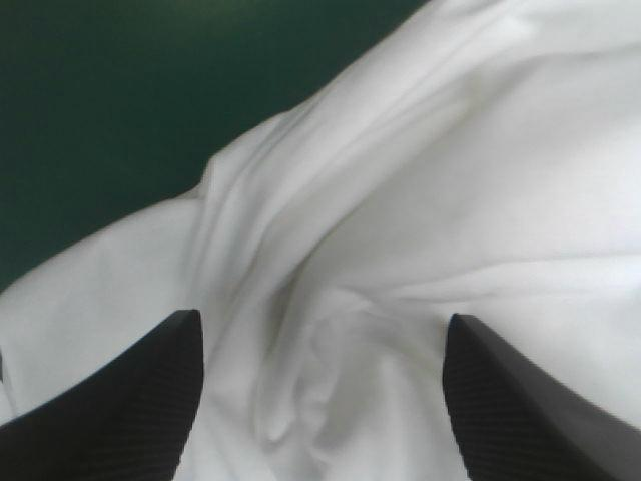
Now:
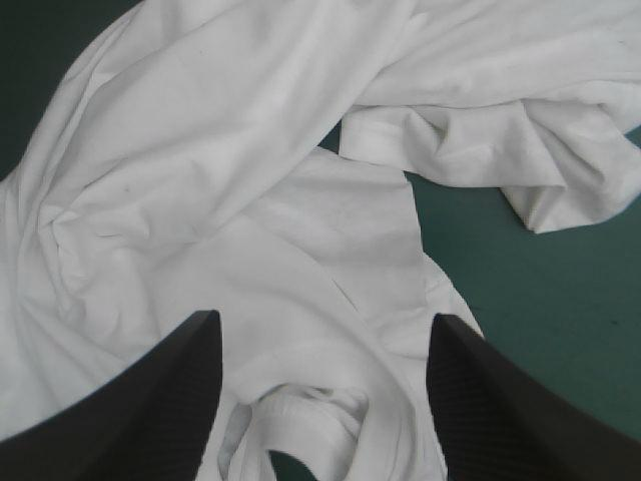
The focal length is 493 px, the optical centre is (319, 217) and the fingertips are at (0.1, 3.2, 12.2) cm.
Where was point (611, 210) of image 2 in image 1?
out of view
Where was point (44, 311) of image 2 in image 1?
[228, 414]
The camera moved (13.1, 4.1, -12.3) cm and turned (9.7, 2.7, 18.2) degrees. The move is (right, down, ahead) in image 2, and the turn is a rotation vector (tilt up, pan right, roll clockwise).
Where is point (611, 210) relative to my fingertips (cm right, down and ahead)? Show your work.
Match in image 1: out of view, so can't triangulate
Depth ≈ 23.1 cm
Right of the camera ≈ 13.5 cm
Down from the camera ≈ -0.3 cm
From the fingertips = (right, down, depth) - fingertips = (13.5, -0.3, 23.1) - (0.1, 3.2, 12.2) = (13.4, -3.5, 10.9) cm
Between the fingers? no
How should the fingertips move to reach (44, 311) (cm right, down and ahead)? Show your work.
Match in image 1: (228, 414)
Lens distortion: small
With the camera's turn undone = (228, 414) rotated by (-9.7, -2.7, -18.2) degrees = (282, 545)
Disparity in x = 282 - 44 = 238 px
Pixels from centre = 282 - 319 = -37 px
Depth = (focal length × move right - pixels from centre × move ahead) / disparity = (493 × 13.1 - (-37) × (-12.3)) / 238 = (6458.3 - 455.1) / 238 = 6003.2 / 238 = 25.2 cm
Right of the camera ≈ -13.9 cm
Down from the camera ≈ 4.7 cm
From the fingertips = (right, down, depth) - fingertips = (-13.9, 4.7, 25.2) - (0.1, 3.2, 12.2) = (-14.0, 1.5, 13.0) cm
Between the fingers? no
